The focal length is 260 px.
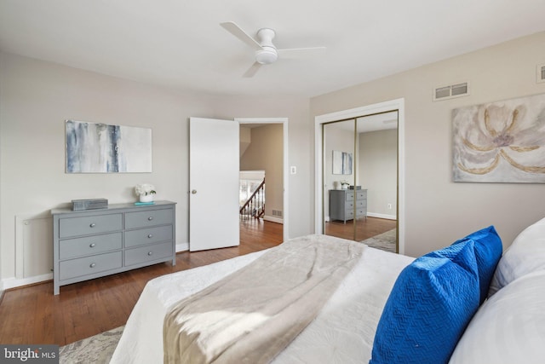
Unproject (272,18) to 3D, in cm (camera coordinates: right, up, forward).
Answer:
(0, 135, 214)

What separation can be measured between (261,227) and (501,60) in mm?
4719

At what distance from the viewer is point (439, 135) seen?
9.52 feet

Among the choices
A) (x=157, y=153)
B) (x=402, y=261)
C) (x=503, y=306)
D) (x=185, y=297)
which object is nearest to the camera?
(x=503, y=306)

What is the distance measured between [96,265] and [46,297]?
0.47 m

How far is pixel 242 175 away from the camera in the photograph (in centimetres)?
792

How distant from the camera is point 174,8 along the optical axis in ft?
6.64

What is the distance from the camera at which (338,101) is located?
3.93m

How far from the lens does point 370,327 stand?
1.02 metres

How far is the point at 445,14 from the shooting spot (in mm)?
2090

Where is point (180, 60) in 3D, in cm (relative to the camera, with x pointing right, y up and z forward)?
(-105, 138, 293)

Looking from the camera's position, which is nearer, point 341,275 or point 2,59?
point 341,275

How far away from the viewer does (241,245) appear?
14.3 ft

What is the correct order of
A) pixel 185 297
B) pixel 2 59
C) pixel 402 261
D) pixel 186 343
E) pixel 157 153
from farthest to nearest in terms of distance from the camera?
pixel 157 153
pixel 2 59
pixel 402 261
pixel 185 297
pixel 186 343

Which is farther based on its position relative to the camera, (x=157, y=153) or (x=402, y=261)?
(x=157, y=153)

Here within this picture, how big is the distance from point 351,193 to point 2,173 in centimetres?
424

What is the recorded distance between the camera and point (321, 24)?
2230 mm

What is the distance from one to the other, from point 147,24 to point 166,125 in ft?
5.77

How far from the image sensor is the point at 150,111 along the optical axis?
3.70m

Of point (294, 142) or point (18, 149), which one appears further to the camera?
point (294, 142)

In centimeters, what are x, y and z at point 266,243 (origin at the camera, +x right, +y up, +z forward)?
(-10, -107, 453)

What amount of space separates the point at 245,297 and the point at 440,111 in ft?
9.63

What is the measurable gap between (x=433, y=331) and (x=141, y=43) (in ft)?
10.2
